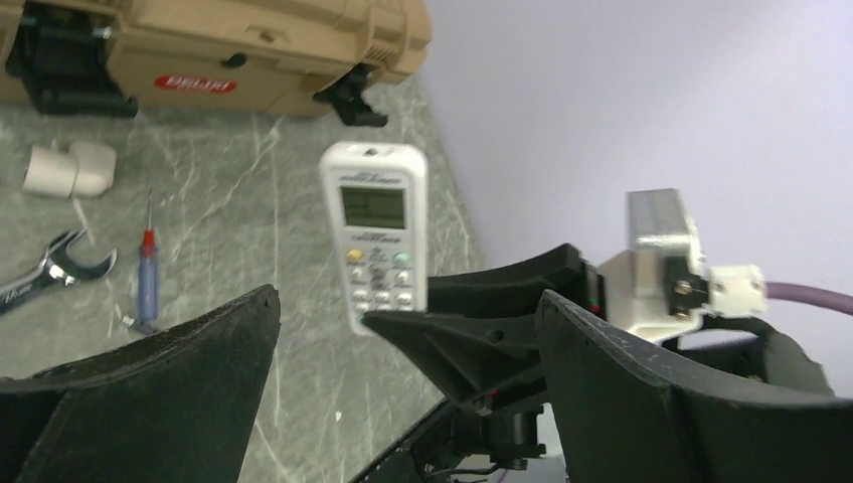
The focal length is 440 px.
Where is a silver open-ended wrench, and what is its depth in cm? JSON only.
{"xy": [60, 272], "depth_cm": 35.6}
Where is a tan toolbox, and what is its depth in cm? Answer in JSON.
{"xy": [102, 55], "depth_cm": 30.5}
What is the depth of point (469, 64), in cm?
81.9
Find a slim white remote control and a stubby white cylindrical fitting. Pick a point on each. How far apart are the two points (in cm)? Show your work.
Slim white remote control: at (371, 171), depth: about 19.3 cm
Stubby white cylindrical fitting: at (51, 171), depth: about 34.6 cm
Offset across the image: about 27.9 cm
Depth offset = 34.6 - 19.3 = 15.3 cm
Distance = sqrt(offset across the image^2 + depth offset^2) = sqrt(27.9^2 + 15.3^2) = 31.8 cm
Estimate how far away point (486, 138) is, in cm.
83.1
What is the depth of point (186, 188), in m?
0.459
